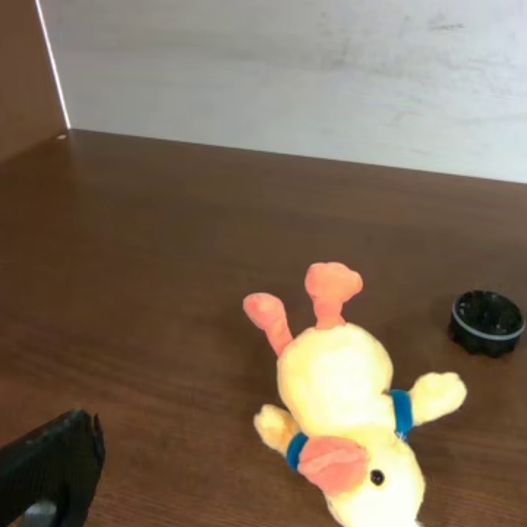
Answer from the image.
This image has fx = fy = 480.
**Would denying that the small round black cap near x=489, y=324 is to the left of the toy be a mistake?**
no

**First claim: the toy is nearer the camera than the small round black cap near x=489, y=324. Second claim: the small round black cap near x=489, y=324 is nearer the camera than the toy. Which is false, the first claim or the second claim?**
the second claim

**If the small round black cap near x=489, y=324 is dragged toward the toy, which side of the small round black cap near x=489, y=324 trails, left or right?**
right

